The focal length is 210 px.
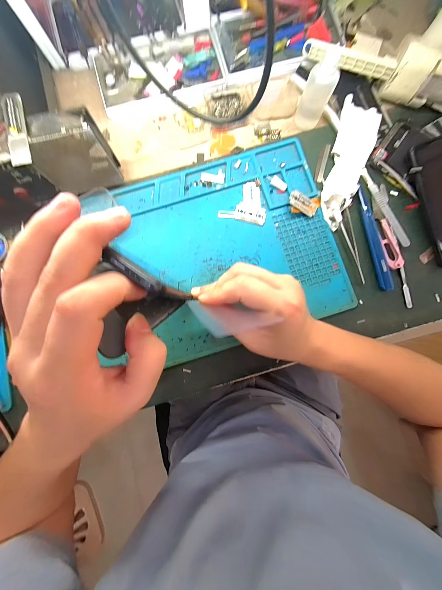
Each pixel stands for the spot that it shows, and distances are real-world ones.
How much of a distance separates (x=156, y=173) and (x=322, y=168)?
0.236 meters

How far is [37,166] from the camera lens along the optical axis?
230mm

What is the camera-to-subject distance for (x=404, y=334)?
100.3 centimetres

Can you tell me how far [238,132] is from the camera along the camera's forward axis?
0.984ft

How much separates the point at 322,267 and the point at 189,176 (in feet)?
0.728

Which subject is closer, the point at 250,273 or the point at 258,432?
the point at 250,273

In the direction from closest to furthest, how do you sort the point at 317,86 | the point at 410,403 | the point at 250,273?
1. the point at 250,273
2. the point at 410,403
3. the point at 317,86

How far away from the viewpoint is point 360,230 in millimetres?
284

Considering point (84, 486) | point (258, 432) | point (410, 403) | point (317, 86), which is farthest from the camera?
point (84, 486)

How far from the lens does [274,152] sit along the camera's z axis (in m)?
0.293

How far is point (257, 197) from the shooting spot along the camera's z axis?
11.31 inches

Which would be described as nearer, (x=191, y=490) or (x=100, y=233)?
(x=100, y=233)

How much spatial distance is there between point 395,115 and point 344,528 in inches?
19.93

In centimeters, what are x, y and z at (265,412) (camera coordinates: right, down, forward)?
(7.9, 21.0, 37.2)

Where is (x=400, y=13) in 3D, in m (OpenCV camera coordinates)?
(0.271, -0.424, 0.313)

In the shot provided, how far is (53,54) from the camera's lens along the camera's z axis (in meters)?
0.285

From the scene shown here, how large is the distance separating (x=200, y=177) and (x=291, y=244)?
0.516ft

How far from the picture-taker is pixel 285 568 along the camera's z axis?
0.179m

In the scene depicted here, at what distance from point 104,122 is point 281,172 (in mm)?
269

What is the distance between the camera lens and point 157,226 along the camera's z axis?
28.6 cm

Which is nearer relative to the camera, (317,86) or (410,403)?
(410,403)

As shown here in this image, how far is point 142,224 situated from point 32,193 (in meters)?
0.125

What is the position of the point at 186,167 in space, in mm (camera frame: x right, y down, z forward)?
(-48, -181, 294)
